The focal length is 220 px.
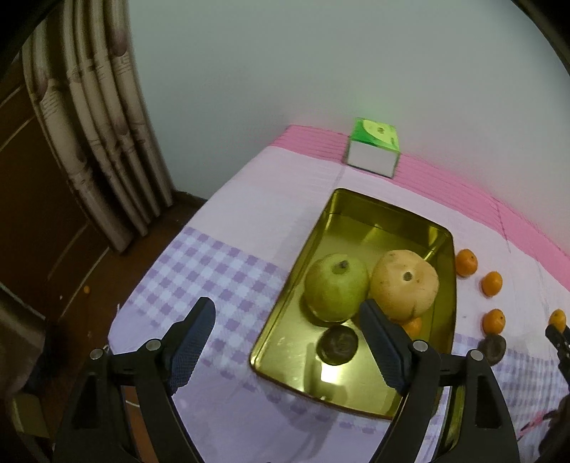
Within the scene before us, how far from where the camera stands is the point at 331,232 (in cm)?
28.8

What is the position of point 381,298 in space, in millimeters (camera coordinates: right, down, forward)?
(81, 49, 170)

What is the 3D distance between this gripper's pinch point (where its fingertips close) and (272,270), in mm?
124

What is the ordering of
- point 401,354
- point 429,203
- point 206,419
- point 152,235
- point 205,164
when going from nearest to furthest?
point 401,354 < point 206,419 < point 429,203 < point 205,164 < point 152,235

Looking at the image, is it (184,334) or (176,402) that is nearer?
(184,334)

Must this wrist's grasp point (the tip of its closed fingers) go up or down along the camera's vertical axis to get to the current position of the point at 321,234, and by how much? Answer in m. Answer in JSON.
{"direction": "up", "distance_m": 0.043}

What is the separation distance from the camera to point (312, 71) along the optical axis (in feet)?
1.247

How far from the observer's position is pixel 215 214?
12.08 inches

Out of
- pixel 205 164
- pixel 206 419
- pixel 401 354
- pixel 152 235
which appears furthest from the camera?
pixel 152 235

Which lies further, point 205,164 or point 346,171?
point 205,164

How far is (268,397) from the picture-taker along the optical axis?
16.8cm

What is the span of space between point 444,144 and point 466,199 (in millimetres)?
132

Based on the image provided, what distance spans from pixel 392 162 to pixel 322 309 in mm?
306

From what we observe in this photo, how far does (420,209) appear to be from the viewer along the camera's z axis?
12.78 inches

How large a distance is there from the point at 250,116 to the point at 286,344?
1.895 ft

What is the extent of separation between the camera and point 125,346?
0.183 meters

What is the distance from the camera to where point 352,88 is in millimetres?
377

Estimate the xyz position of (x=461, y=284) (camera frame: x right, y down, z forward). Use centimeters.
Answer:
(25.3, 6.1, 23.6)

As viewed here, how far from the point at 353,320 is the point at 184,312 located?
0.186 metres

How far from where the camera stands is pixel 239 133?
1.977 feet

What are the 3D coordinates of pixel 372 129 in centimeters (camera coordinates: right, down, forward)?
(16.9, -21.9, 36.7)

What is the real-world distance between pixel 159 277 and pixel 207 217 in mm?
112

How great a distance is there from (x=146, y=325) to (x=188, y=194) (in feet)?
2.962

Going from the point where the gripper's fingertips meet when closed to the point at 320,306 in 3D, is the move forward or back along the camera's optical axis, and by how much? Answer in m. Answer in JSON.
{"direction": "forward", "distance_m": 0.057}

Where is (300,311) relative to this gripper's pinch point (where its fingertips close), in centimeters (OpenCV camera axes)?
(1.5, 3.9, 9.2)

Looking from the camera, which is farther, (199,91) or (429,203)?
(199,91)

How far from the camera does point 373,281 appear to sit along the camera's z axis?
181 millimetres
